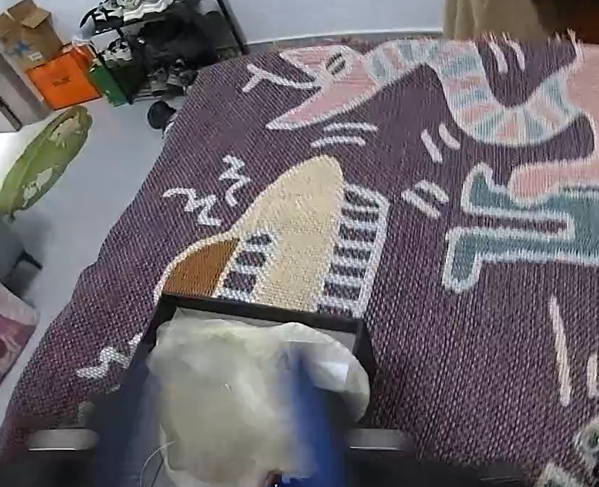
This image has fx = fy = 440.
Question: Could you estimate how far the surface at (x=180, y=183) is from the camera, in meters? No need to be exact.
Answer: 0.35

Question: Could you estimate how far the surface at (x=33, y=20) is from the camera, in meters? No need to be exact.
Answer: 1.79

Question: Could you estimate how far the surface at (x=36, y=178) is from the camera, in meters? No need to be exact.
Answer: 1.89

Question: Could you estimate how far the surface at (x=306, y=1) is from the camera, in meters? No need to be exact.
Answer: 1.58

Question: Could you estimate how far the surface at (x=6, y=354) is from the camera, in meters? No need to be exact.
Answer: 1.19

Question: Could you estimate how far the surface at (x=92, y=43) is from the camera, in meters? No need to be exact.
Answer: 1.76

